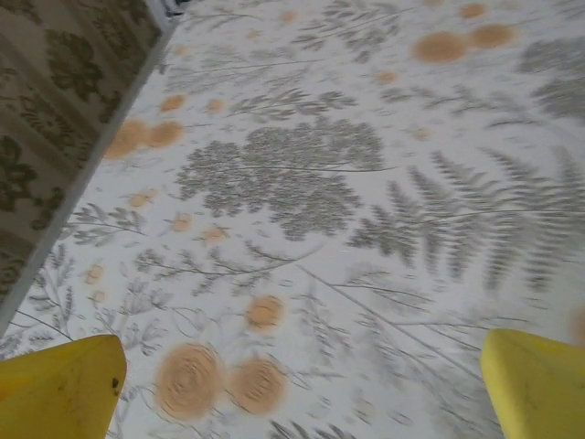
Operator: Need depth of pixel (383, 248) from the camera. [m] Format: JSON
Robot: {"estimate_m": 0.212}
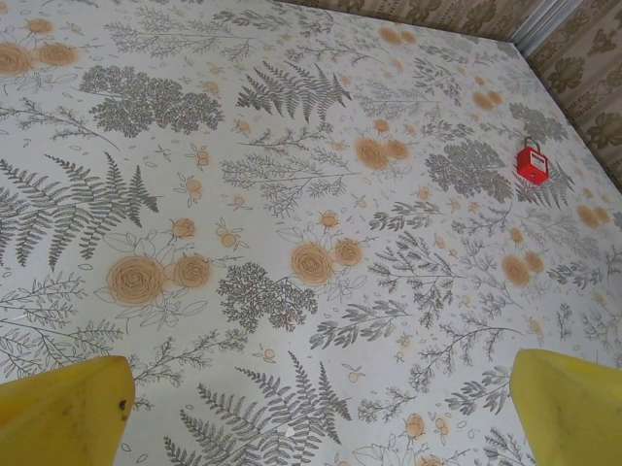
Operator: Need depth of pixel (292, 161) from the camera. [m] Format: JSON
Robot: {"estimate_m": 0.398}
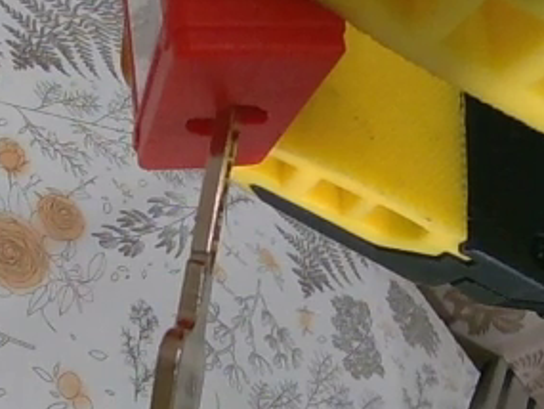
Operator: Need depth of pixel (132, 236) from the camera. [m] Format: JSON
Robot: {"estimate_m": 0.391}
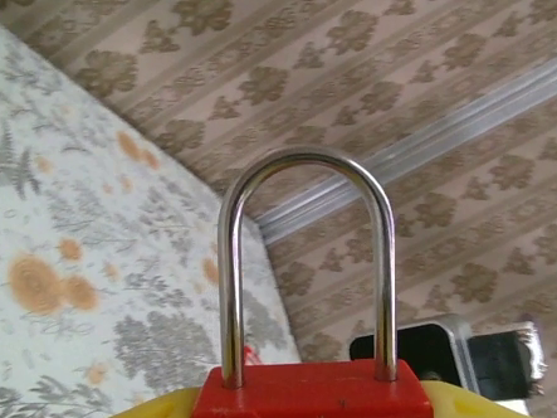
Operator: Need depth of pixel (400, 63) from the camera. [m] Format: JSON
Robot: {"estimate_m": 0.705}
